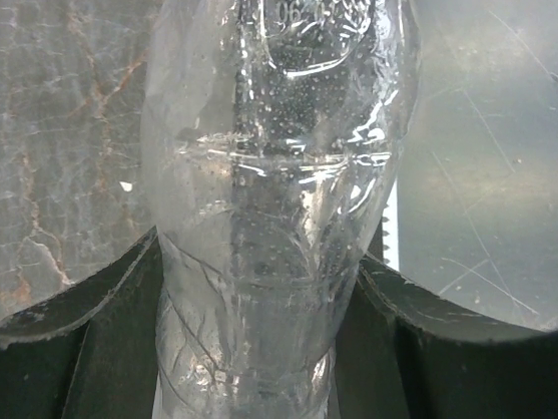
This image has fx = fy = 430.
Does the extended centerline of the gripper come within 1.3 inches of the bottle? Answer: No.
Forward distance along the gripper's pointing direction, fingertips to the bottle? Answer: 0.3 inches.
